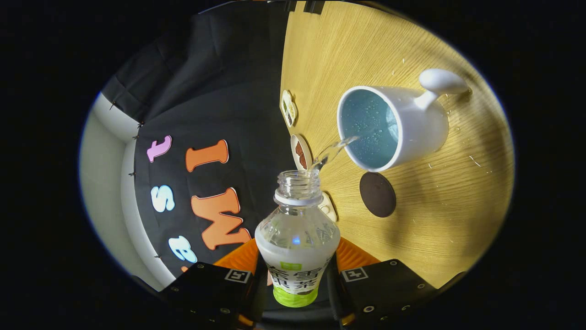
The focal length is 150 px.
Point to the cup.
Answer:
(398, 126)

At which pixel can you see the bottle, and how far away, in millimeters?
[297, 238], 86 millimeters

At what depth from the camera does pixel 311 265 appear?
8.3 cm

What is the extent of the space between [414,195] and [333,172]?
260mm

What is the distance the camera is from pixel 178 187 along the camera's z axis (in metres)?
0.689

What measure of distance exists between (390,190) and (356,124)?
145 mm

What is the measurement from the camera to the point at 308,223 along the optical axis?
9.2 cm

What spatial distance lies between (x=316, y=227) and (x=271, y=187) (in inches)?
25.50

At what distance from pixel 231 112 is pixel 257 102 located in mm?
177

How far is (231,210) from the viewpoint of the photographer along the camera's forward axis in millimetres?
683

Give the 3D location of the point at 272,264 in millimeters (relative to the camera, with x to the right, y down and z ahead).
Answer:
(-18, 78, 89)

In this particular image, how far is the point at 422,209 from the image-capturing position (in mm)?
144

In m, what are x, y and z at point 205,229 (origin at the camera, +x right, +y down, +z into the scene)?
(-0.497, 0.362, 0.646)

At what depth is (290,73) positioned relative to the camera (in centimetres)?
43.2

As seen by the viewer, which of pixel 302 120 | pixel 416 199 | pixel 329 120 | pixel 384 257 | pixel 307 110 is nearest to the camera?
pixel 416 199

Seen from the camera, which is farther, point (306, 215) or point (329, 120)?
point (329, 120)

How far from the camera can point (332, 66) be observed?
0.764 feet

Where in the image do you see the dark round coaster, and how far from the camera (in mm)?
(377, 194), 232 mm

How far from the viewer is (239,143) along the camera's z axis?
77.2 centimetres

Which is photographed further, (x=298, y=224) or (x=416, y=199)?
(x=416, y=199)
